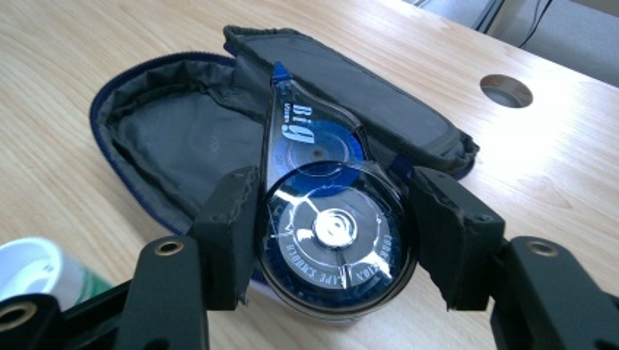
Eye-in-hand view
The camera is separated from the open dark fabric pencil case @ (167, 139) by 227 mm.
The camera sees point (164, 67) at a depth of 235 mm.
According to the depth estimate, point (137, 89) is 226 mm from the camera.
